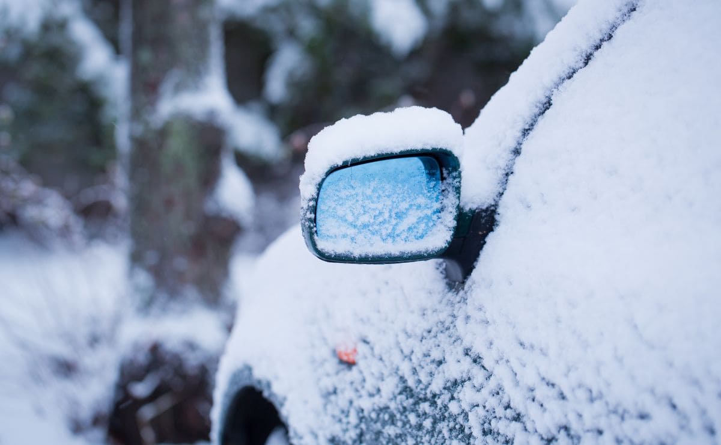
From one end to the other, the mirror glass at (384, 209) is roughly 6.4 inches.
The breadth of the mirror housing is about 8.9 inches.
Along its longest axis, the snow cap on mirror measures 6.7 inches.
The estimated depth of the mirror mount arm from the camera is 25.9 inches.
